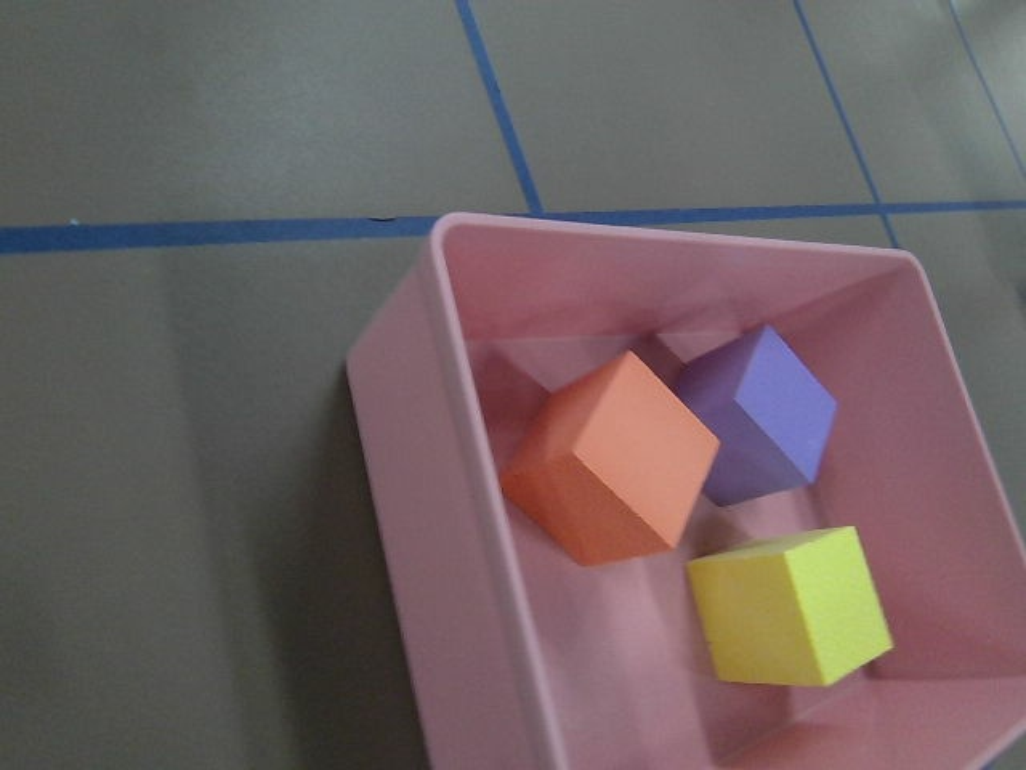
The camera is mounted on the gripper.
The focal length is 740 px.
Is a rightward sweep from the image centre the one that risks meeting the yellow block @ 789,605?
yes
If you edit the photo so the orange block @ 611,464 and the yellow block @ 789,605 trade places, would the yellow block @ 789,605 then be on the left or right of the orange block @ 611,464?
left
